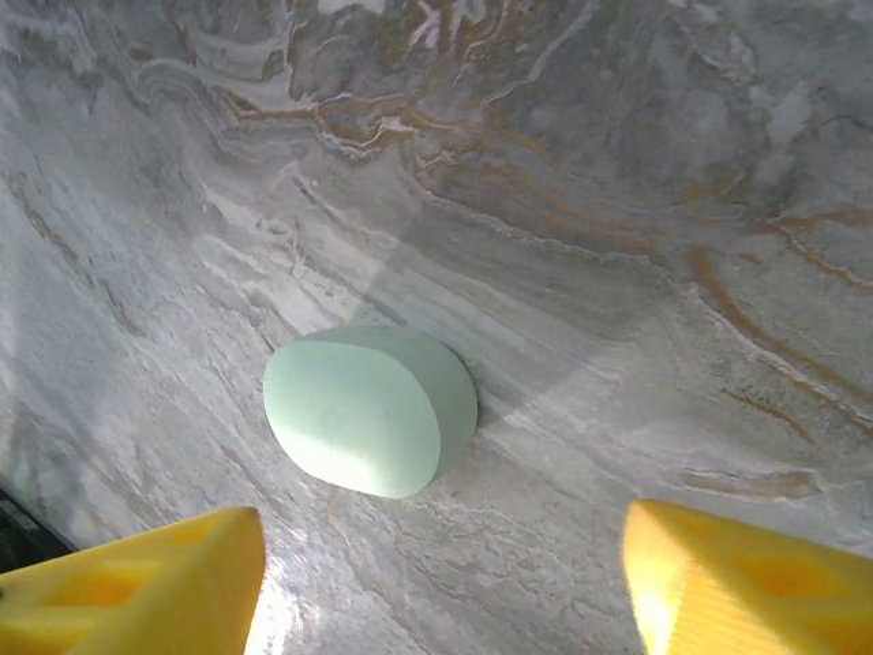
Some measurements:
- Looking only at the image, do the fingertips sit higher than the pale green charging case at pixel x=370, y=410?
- no
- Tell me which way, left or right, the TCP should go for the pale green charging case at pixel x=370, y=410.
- left
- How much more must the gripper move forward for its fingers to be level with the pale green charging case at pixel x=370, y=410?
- roughly 1.5 in
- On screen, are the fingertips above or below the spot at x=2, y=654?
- above
